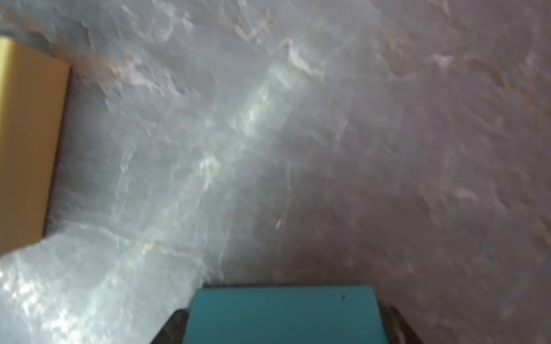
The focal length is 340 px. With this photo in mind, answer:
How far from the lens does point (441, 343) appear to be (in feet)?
0.342

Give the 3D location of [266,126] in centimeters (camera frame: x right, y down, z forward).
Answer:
(-0.3, -1.3, 10.2)

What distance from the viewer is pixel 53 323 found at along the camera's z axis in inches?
4.12

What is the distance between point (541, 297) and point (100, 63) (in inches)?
5.87

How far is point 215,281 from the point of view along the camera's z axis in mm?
104

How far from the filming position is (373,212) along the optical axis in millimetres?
103

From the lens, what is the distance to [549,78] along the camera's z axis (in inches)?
3.95

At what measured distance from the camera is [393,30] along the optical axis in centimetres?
10.0

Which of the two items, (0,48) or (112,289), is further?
(112,289)

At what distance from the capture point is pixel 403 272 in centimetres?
10.3

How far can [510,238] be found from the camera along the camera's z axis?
0.103 m

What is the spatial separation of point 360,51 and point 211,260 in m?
0.074

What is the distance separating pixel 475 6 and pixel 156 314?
0.429ft

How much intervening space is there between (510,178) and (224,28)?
9.8 cm

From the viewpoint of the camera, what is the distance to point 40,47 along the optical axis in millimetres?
101

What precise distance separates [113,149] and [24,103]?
0.024m

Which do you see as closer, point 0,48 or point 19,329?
point 0,48

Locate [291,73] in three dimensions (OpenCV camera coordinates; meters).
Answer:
(0.005, -0.028, 0.101)

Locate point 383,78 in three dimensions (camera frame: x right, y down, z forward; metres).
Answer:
(0.033, -0.027, 0.101)
